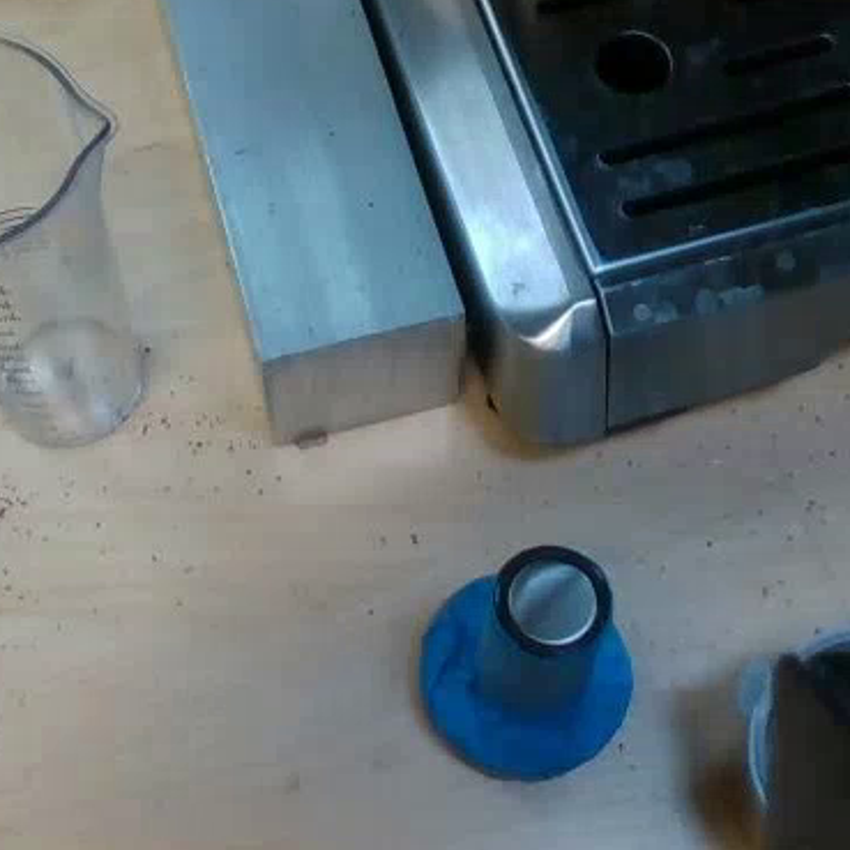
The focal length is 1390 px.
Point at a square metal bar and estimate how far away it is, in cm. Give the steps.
Location: (300, 155)
Edge pixels: (203, 164), (395, 114)
Size in pixels = sqrt((395 - 203)**2 + (164 - 114)**2) = 198 px
Real size ~ 5.0 cm
Depth = focal length * real size / size in pixels = 1390 * 5.0 / 198 = 35.1 cm
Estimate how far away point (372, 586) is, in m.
0.356
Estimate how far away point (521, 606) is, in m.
0.281
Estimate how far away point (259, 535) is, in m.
0.362
